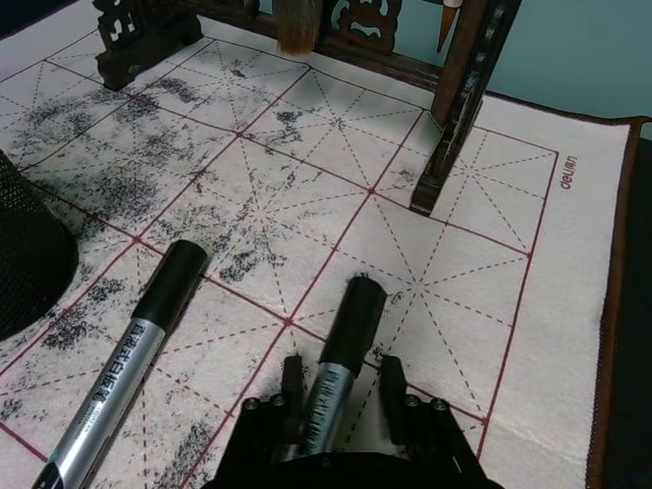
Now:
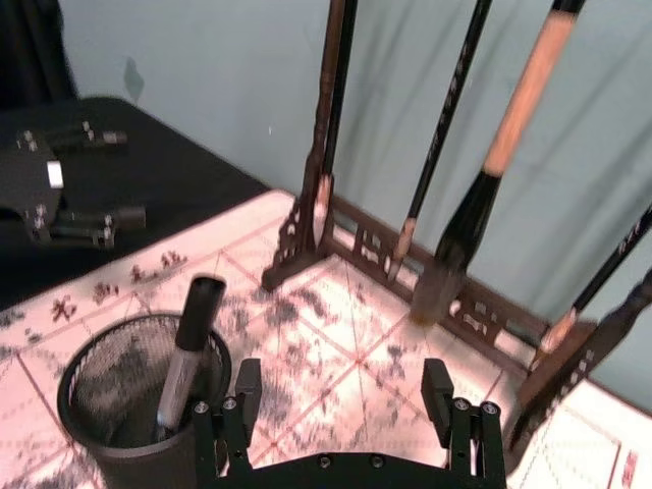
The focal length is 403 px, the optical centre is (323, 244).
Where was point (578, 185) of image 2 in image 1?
out of view
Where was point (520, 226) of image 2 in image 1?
out of view
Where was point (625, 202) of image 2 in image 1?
out of view
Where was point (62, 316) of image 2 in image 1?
out of view
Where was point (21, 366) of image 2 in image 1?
out of view
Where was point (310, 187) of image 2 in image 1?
out of view
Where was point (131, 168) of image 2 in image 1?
out of view
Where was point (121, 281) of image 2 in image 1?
out of view
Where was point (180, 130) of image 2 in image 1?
out of view
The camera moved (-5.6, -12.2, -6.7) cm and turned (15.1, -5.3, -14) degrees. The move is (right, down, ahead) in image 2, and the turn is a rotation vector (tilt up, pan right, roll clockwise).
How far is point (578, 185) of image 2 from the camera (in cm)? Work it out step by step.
Match in image 1: out of view, so can't triangulate
Depth ≈ 39.2 cm
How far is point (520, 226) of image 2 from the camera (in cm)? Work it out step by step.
Match in image 1: out of view, so can't triangulate
Depth ≈ 44.6 cm
